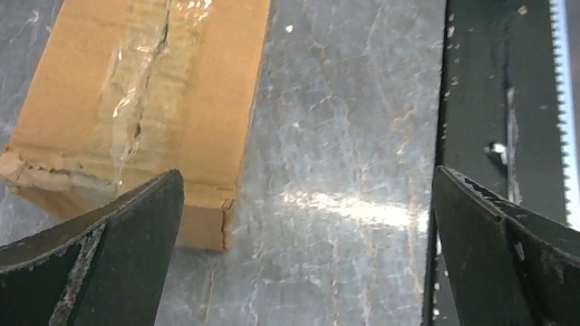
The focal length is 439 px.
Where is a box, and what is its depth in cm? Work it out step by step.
Location: (161, 46)
Edges: (50, 38), (257, 82)
Span in pixels = √((257 − 50)² + (82 − 38)²) = 212 px
True span ≈ 11.1 cm
Depth = focal length × true span ÷ span in pixels = 439 × 11.1 ÷ 212 = 23.0 cm
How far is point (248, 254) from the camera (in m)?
0.331
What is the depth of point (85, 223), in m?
0.098
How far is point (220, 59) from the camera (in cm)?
23.8
